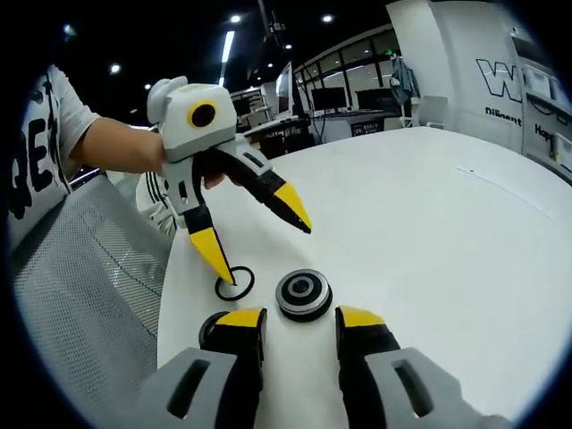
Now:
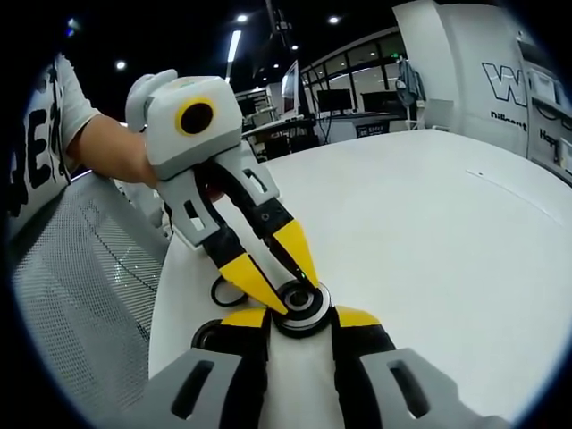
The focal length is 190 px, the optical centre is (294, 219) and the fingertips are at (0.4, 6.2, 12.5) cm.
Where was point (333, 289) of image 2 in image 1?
[335, 287]
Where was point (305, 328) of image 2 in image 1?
[305, 313]
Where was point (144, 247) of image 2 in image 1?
[144, 247]
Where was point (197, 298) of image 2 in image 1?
[202, 292]
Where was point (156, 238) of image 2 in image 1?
[159, 236]
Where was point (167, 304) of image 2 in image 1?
[173, 300]
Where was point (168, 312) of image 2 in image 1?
[174, 307]
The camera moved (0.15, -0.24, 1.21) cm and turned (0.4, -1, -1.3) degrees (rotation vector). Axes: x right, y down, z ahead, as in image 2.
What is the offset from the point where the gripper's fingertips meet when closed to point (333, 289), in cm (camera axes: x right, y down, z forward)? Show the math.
In image 1: (335, 287)
Lens distortion: small
With the camera's turn undone = (335, 287) rotated by (-0.4, 1, 1.3) degrees = (337, 290)
Disparity in x = 337 - 333 = 4 px, too small to triangulate
Depth: about 14.1 cm
Right of the camera: about 3.1 cm
Down from the camera: about 5.6 cm
Offset = (right, down, depth) - fingertips = (3.1, 5.6, 14.1) - (0.4, 6.2, 12.5) = (2.7, -0.6, 1.6) cm
Between the fingers? no
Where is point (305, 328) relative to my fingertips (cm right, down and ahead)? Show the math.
In image 1: (305, 313)
Lens distortion: too large to triangulate
Depth: about 10.5 cm
Right of the camera: about 0.7 cm
Down from the camera: about 6.9 cm
Offset = (right, down, depth) - fingertips = (0.7, 6.9, 10.5) - (0.4, 6.2, 12.5) = (0.3, 0.7, -2.0) cm
Between the fingers? yes
